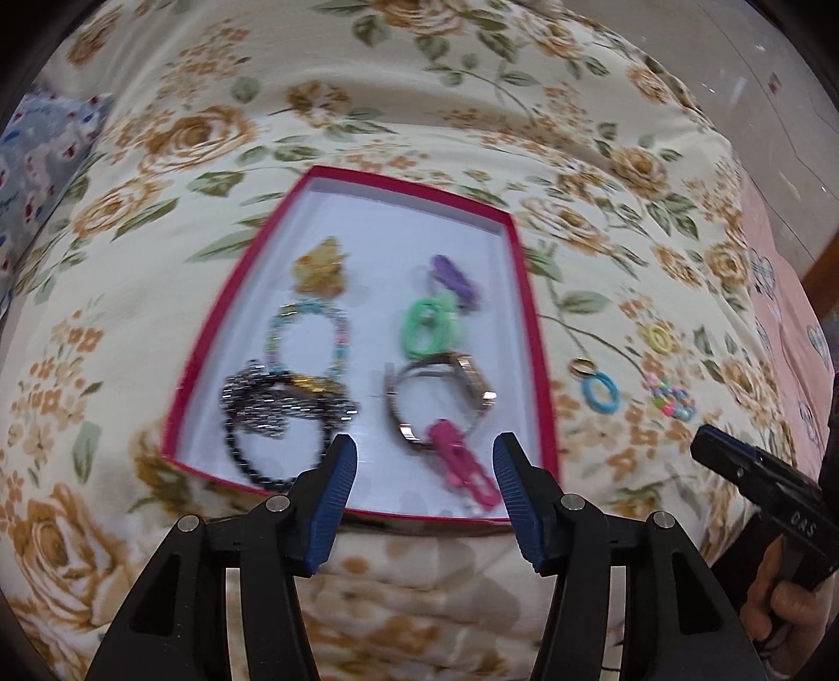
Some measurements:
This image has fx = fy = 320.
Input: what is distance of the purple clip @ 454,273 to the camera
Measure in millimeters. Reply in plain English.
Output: The purple clip @ 454,273 is at a depth of 250 millimeters.
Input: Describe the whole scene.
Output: A shallow tray with a white inside and a pinkish-red rim sits on a cream floral cloth, holding bracelets, a watch and colourful hair clips. A few small rings or bands lie on the cloth to the right of the tray. Black gripper jaws reach in from the bottom, and part of a hand shows at the lower right.
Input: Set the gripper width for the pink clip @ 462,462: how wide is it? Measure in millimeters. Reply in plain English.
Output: The true width of the pink clip @ 462,462 is 19 millimeters.
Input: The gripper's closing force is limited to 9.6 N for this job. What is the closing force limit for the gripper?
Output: The closing force limit is 9.6 N.
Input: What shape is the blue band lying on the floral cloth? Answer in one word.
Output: Round
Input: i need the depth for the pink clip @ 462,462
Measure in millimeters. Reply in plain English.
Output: The depth of the pink clip @ 462,462 is 169 millimeters.
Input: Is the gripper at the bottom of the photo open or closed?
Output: The gripper is open, with a gap between its two jaws.
